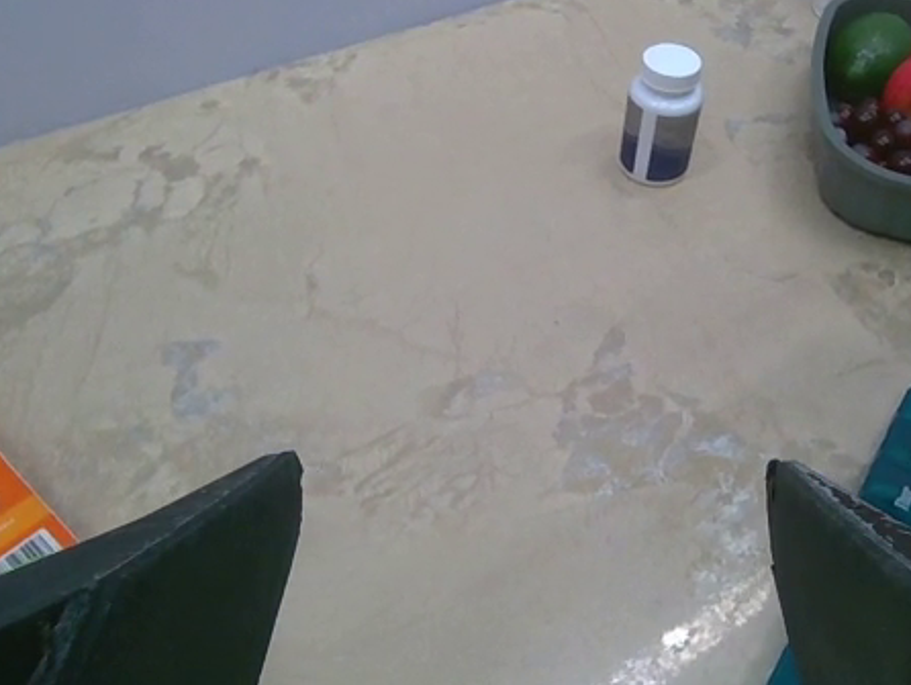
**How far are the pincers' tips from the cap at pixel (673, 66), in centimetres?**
42.5 centimetres

